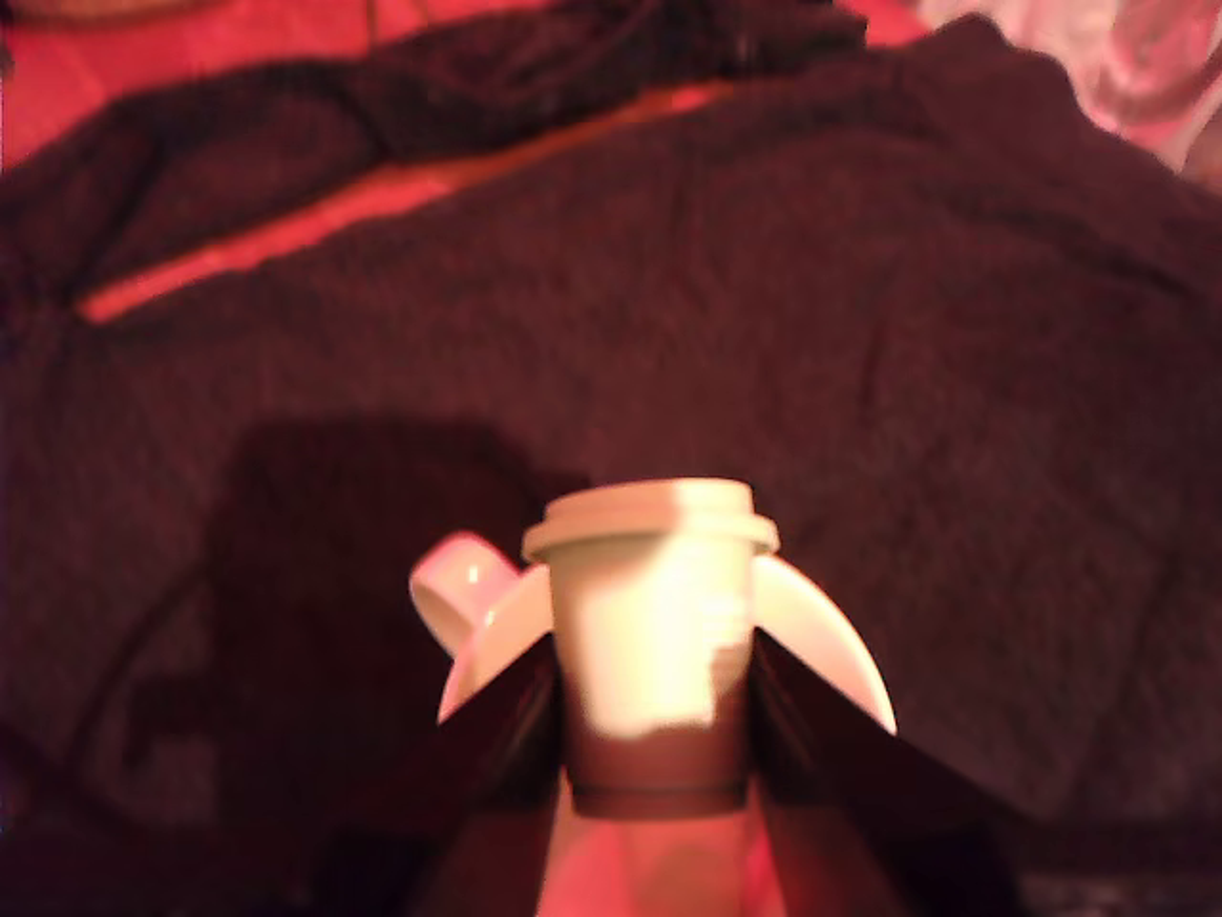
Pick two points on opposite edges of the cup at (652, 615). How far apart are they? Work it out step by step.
Real size ≈ 4.0 cm
Edge pixels: (649, 482), (659, 816)
Apparent size = √((659 − 649)² + (816 − 482)²) = 334 px
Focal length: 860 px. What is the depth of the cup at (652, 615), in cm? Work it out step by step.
Distance from the camera = focal length × real size ÷ apparent size = 860 × 4.0 ÷ 334 = 10.3 cm
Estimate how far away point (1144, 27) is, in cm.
49.7
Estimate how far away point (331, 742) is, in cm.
22.6
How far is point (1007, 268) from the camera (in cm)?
32.8
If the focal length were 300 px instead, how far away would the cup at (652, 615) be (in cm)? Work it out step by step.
Distance from the camera = focal length × real size ÷ apparent size = 300 × 4.0 ÷ 334 = 3.6 cm
